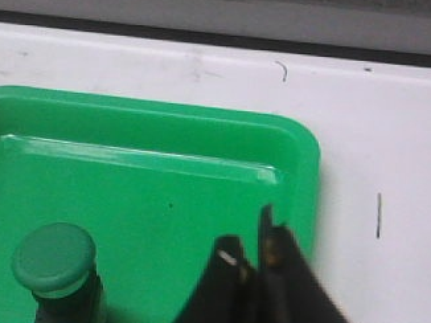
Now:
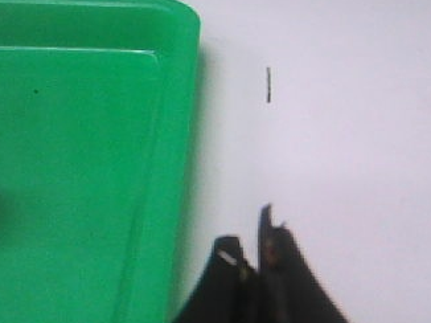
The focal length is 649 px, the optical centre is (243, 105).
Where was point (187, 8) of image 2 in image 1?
[309, 134]
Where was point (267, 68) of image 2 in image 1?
[379, 194]
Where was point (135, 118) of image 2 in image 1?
hidden
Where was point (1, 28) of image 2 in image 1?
[143, 134]
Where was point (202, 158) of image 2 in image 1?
hidden
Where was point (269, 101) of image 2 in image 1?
[378, 236]
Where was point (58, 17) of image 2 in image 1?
[193, 130]
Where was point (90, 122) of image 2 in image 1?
hidden
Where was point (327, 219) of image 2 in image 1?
out of view
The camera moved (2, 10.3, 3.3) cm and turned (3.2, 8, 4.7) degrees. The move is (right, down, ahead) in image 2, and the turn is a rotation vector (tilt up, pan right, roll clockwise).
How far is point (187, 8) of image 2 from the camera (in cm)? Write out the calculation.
Same point in image 1: (309, 134)
Lens distortion: small
Corrected for the turn = (309, 134) rotated by (-3.2, -8, -4.7) degrees = (222, 168)
Parallax in y = 168 - 8 = 160 px
Pixels from centre = 168 - 105 = 63 px
Depth = (focal length * move down - pixels from centre * move ahead) / parallax = (649 * 10.3 - 63 * 3.3) / 160 = (6684.7 - 207.9) / 160 = 6476.8 / 160 = 40.5 cm
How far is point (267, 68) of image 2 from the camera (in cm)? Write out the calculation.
Same point in image 1: (379, 194)
Lens distortion: small
Corrected for the turn = (379, 194) rotated by (-3.2, -8, -4.7) degrees = (296, 221)
Parallax in y = 221 - 68 = 153 px
Pixels from centre = 221 - 105 = 116 px
Depth = (focal length * move down - pixels from centre * move ahead) / parallax = (649 * 10.3 - 116 * 3.3) / 153 = (6684.7 - 382.8) / 153 = 6301.9 / 153 = 41.2 cm
